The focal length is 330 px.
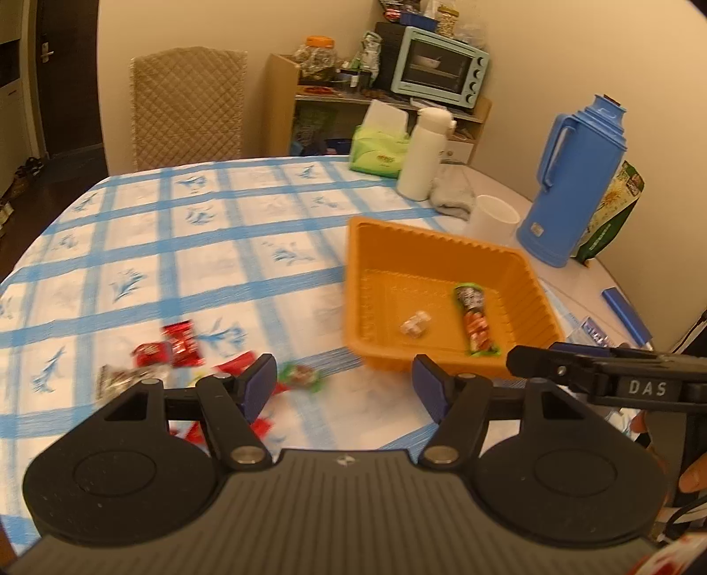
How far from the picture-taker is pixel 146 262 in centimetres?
39.0

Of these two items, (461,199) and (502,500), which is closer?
(502,500)

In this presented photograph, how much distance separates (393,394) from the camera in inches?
12.81

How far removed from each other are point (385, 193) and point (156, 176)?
0.463 metres

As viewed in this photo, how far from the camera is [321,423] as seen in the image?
28.9 cm

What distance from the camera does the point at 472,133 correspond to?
4.462ft

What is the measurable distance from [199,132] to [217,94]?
0.158 m

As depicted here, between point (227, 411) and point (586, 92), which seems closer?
point (227, 411)

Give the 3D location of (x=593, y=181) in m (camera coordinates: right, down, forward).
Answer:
(0.458, -0.182, 0.461)

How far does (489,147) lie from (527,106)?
0.288 m

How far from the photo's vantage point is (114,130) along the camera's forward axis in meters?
1.036

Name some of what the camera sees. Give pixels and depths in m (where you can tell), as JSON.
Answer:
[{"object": "pale green toaster oven", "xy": [437, 66], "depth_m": 1.152}, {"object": "white cup", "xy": [494, 217]}, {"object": "round table", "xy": [185, 247], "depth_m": 0.424}, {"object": "long green-topped snack packet", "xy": [474, 319], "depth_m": 0.392}, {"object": "tall blue thermos", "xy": [570, 186], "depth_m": 0.491}, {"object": "white flask", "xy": [425, 152], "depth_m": 0.574}]

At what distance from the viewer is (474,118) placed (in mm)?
1305

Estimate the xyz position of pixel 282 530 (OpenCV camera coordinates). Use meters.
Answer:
(-0.010, 0.039, 0.040)

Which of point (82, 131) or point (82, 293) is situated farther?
point (82, 131)

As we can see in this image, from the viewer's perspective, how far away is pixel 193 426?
0.811ft

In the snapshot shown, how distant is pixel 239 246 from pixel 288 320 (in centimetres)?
14.6

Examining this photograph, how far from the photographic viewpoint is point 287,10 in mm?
998
